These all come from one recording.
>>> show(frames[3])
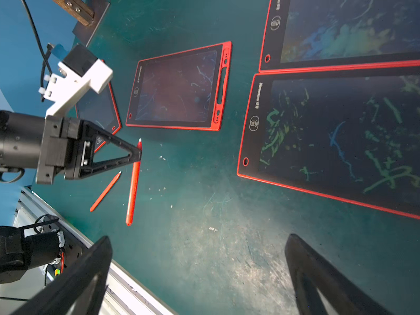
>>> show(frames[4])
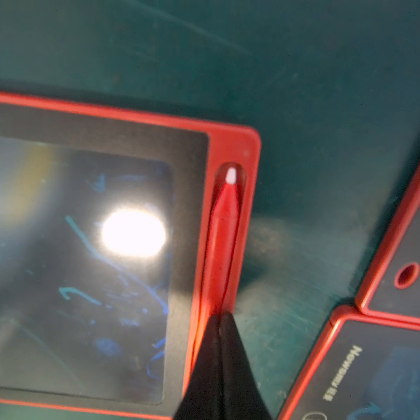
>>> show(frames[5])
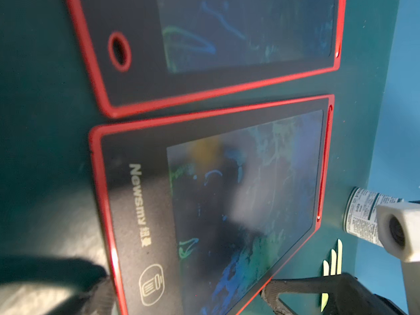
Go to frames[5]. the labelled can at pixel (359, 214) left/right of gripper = right
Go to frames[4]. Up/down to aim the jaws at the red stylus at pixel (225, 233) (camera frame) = up
